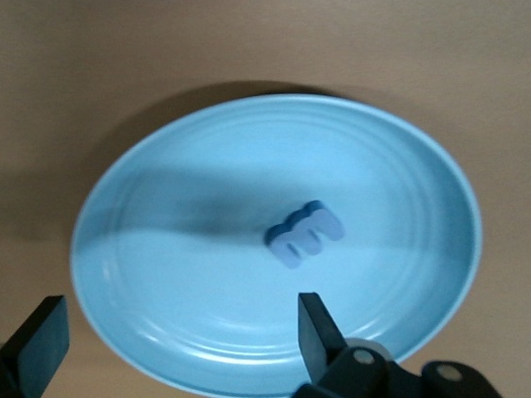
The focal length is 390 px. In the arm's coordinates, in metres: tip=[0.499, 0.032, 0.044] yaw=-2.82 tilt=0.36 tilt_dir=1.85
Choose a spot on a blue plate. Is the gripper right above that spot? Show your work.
Blue plate: pixel (188, 217)
Going straight down, the gripper lands at: (189, 234)
Gap right in the picture ≈ -0.001 m
Gap up in the picture ≈ 0.011 m
Picture right, in the arm's axes = (cos(yaw), sin(yaw)) = (cos(-2.82), sin(-2.82)) = (-0.949, -0.316)
Picture up, in the arm's axes = (-sin(yaw), cos(yaw)) = (0.316, -0.949)
Move = gap right * picture right + gap up * picture up = -0.001 * (-0.949, -0.316) + 0.011 * (0.316, -0.949) = (0.004, -0.010) m
Target = tip + move = (0.499, 0.032) + (0.004, -0.010) = (0.503, 0.022) m
Distance to move = sqrt(0.004^2 + (-0.010)^2) = 0.011 m
Lined up (within 0.02 m)? 0.011 < 0.02, so yes
